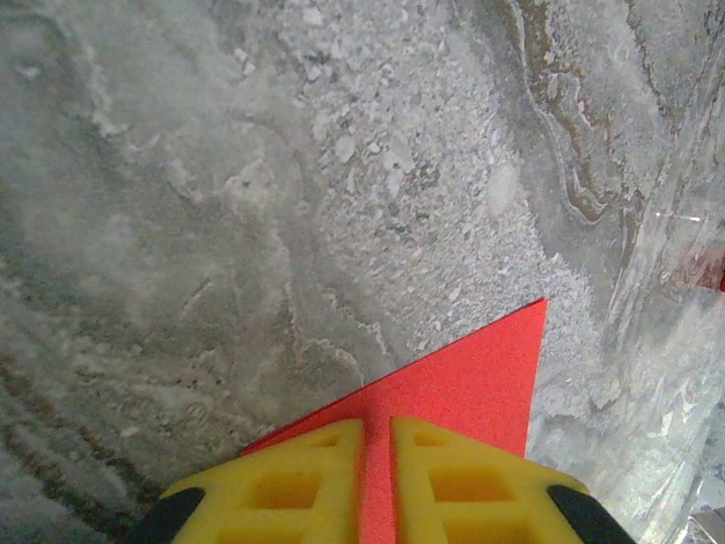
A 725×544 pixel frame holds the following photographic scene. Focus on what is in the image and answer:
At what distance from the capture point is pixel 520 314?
0.417ft

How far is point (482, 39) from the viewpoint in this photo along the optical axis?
0.088 m

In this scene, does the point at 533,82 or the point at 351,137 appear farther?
the point at 533,82

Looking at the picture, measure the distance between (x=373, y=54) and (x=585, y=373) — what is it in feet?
0.505

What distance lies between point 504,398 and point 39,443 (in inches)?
4.53

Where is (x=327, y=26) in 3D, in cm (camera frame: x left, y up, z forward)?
(0.5, 3.5, 6.5)

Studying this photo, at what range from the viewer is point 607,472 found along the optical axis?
0.240 metres

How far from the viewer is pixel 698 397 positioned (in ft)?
1.261

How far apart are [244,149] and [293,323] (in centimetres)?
2.9

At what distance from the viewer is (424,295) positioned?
9.6cm

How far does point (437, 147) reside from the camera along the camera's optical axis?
3.42 inches

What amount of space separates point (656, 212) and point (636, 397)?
0.112 metres

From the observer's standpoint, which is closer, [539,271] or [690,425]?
[539,271]

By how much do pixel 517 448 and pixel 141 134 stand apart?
0.145 metres

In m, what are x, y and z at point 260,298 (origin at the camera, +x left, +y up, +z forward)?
(0.016, -0.004, 0.070)

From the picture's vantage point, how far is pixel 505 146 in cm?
10.2

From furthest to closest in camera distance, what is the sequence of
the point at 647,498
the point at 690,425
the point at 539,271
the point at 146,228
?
the point at 690,425 → the point at 647,498 → the point at 539,271 → the point at 146,228

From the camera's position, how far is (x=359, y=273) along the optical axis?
82 millimetres

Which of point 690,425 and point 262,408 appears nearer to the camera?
point 262,408

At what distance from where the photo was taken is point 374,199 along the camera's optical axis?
0.262 ft

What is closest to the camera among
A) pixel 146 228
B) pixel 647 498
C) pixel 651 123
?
pixel 146 228

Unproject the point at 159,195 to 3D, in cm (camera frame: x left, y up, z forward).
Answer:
(2.5, 1.0, 5.6)

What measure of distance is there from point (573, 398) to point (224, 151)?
167 mm
